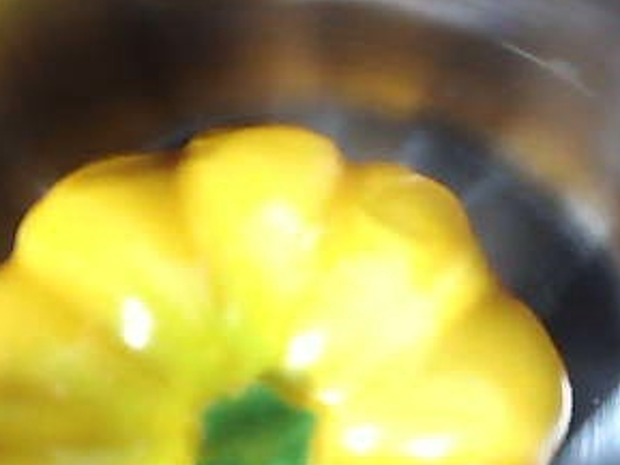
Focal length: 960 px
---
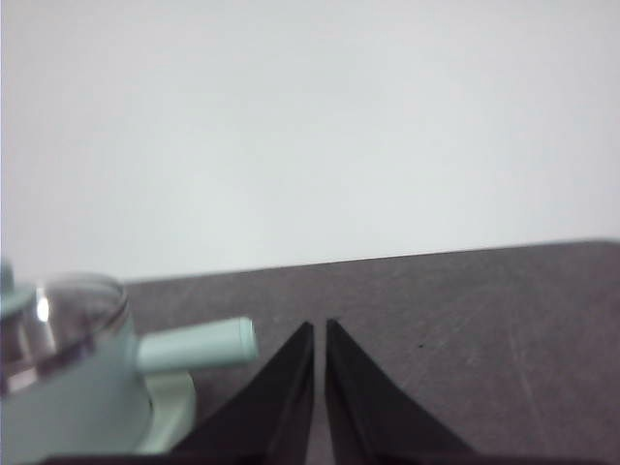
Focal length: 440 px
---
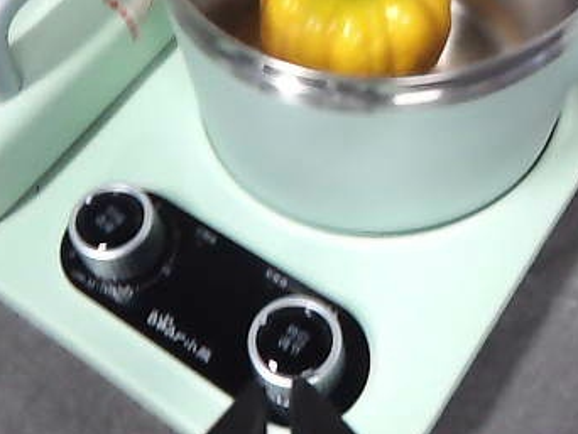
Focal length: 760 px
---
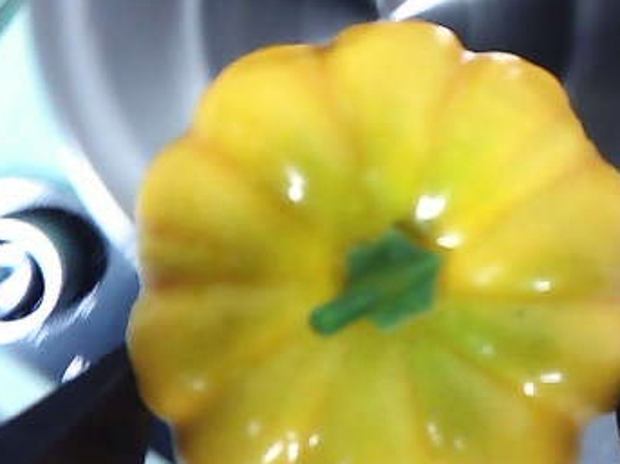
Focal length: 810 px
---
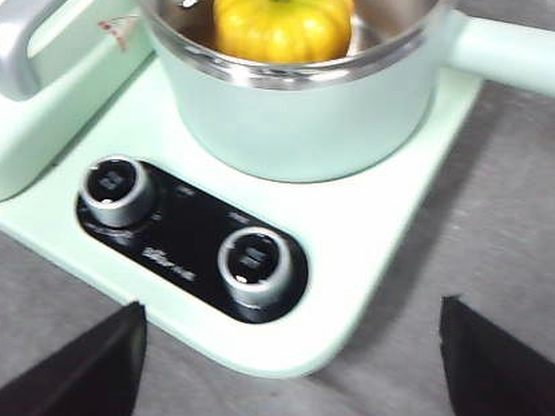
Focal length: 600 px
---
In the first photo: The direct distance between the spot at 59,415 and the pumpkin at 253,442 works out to two centimetres.
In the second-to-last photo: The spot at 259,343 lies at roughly eleven centimetres from the camera.
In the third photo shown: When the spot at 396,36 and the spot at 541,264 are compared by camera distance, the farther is the spot at 541,264.
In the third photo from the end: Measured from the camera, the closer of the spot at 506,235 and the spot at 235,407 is the spot at 235,407.
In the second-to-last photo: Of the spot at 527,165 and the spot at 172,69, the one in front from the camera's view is the spot at 527,165.
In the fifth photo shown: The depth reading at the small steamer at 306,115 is twenty-seven centimetres.
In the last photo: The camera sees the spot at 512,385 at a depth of nine centimetres.
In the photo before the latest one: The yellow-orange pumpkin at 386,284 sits eleven centimetres from the camera.
